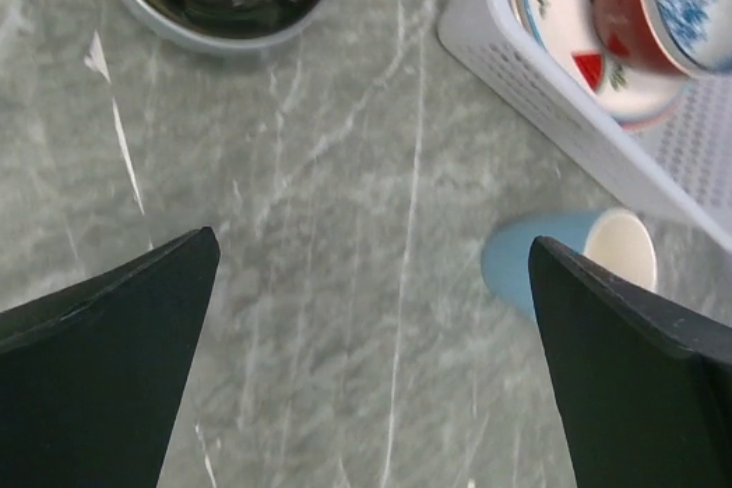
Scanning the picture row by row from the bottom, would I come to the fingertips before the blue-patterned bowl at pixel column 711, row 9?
Yes.
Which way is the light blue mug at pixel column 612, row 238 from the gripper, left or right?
My answer: right.
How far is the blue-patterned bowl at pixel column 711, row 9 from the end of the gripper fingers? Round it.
approx 15 inches
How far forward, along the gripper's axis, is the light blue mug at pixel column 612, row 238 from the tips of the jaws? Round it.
Something like 5 inches.
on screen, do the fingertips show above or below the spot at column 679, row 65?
The fingertips appear below the spot at column 679, row 65 in the shot.
